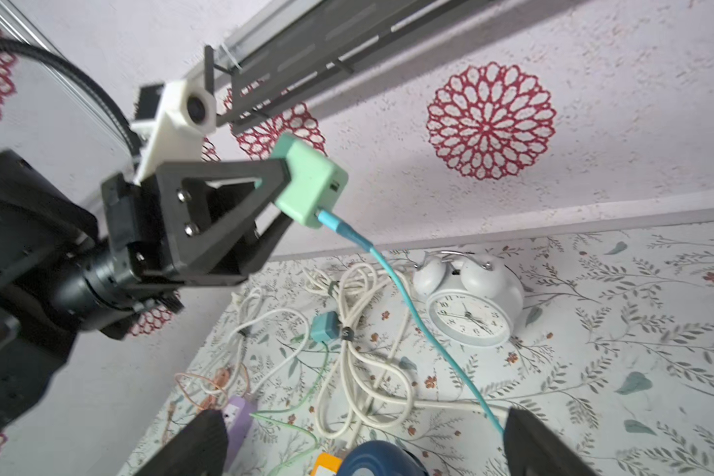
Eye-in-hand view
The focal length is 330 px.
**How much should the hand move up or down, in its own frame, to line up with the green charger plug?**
up by 28 mm

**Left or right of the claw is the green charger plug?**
left

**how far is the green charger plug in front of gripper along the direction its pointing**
about 124 mm

